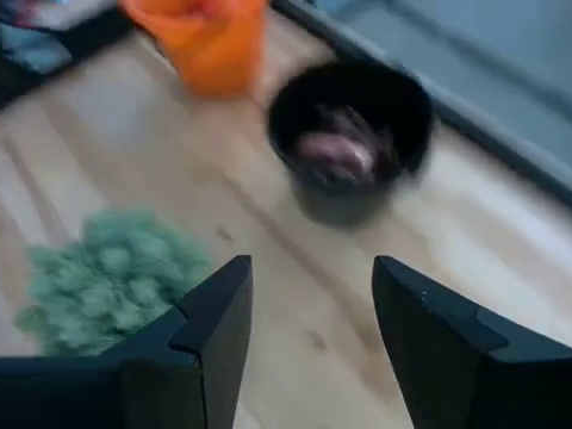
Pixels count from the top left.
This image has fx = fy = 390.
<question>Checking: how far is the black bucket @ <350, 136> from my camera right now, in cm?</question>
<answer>38 cm</answer>
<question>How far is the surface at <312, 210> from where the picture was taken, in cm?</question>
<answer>39 cm</answer>
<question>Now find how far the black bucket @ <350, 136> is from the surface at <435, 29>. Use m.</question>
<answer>1.67 m</answer>
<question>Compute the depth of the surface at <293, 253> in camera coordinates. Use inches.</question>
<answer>16 in</answer>
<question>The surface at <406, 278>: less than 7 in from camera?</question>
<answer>Yes</answer>
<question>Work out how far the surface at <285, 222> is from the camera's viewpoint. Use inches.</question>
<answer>16 in</answer>
